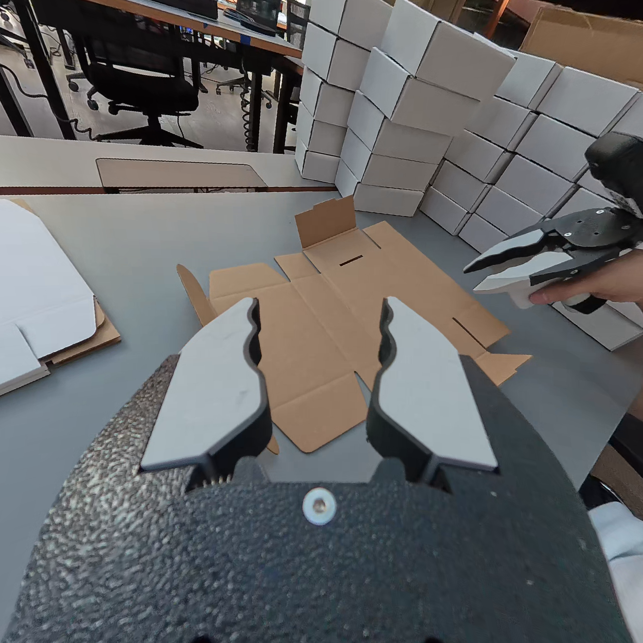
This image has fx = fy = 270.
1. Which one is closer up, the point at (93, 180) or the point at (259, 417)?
the point at (259, 417)
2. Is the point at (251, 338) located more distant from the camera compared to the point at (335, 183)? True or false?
false
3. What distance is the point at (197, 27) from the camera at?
45.3 inches
